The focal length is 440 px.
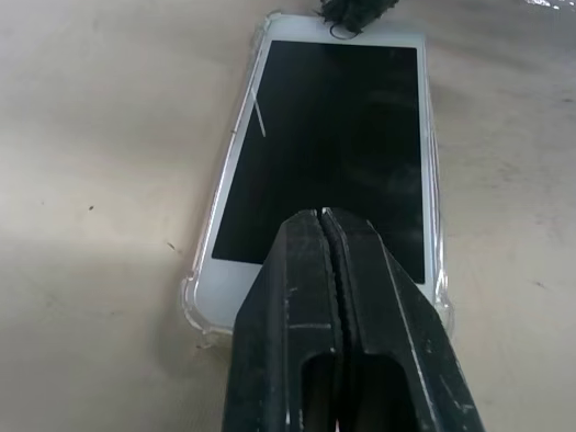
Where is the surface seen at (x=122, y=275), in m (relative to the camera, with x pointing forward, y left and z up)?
(0.109, 0.042, -0.015)

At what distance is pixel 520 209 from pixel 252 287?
0.301ft

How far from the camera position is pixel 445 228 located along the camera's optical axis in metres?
0.118

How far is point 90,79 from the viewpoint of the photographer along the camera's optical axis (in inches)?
5.69

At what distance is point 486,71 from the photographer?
155mm

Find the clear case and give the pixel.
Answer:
(193, 298)

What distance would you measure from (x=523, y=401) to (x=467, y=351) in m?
0.015

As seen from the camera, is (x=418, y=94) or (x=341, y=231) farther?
(x=418, y=94)

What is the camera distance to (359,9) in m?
0.142

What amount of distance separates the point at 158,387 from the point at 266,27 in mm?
124

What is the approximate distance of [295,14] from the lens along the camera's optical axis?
160 millimetres

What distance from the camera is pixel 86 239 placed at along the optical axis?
114mm

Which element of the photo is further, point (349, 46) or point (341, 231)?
point (349, 46)

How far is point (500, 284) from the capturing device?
11.2cm

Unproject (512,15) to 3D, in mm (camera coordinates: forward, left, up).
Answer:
(174, -91, 82)

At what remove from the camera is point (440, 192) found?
4.85 inches

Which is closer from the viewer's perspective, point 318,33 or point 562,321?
point 562,321

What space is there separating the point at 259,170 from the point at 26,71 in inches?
3.69
